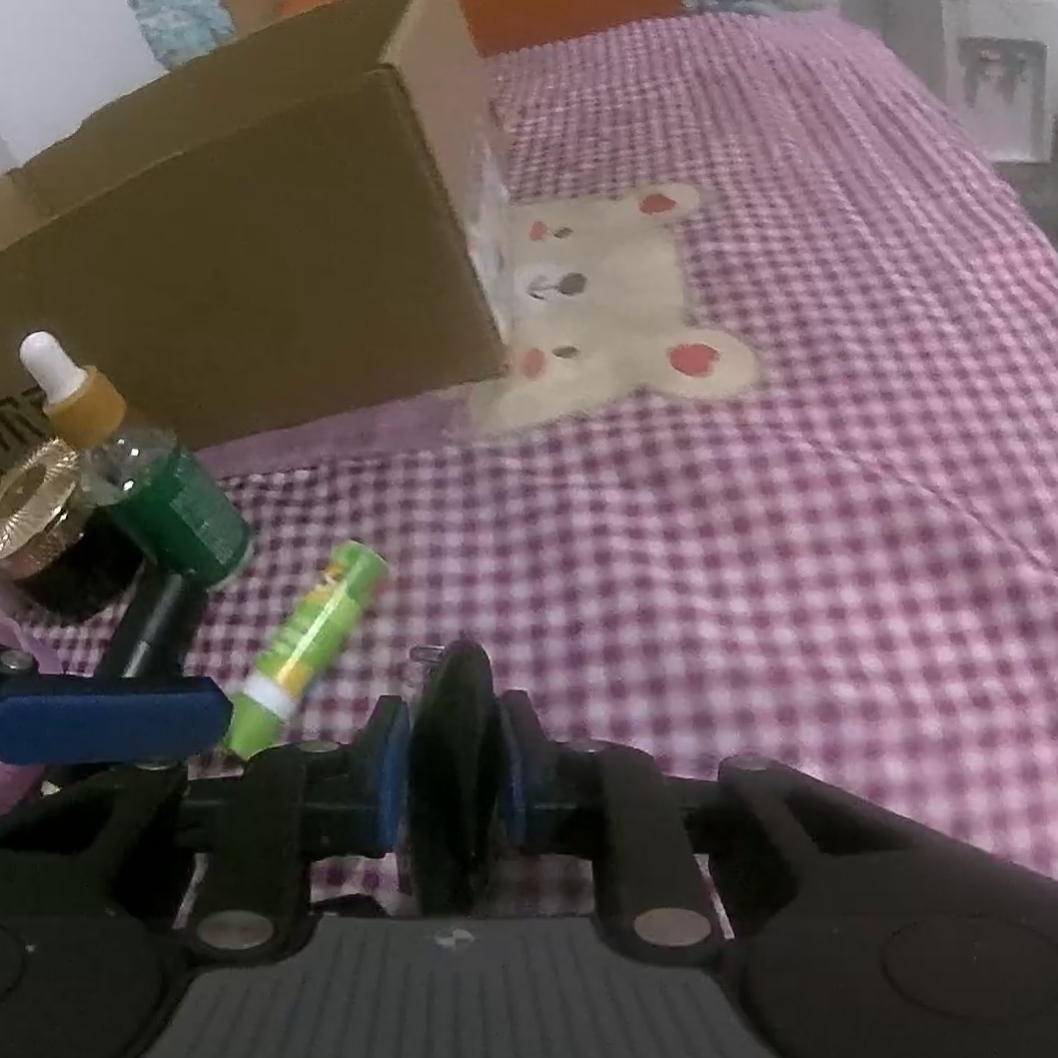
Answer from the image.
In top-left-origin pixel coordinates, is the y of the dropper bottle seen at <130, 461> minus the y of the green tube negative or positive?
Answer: Negative.
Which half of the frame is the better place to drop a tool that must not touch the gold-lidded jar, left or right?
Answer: Right.
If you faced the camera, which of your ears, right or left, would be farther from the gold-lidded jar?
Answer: Left.
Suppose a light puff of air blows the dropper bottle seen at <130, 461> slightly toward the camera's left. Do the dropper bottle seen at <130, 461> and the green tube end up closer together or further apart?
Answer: Further apart.
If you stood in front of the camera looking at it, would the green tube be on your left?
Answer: No.
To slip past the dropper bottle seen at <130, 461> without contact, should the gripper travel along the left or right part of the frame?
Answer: Right.
